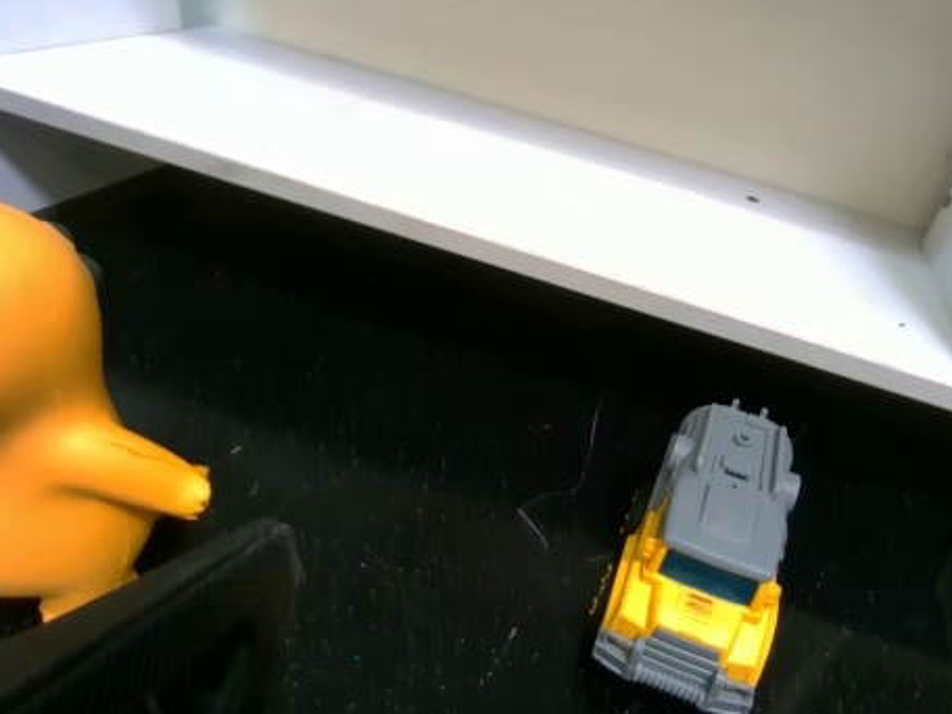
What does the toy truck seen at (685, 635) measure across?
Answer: 2 in
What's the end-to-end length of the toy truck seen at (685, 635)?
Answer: 4 in
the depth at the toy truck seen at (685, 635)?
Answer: 9 in
